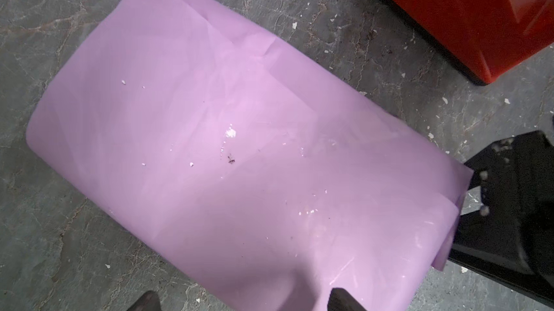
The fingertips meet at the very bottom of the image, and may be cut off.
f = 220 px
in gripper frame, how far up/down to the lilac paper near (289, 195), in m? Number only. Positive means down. -0.032
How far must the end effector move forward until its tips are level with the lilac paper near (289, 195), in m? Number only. 0.036
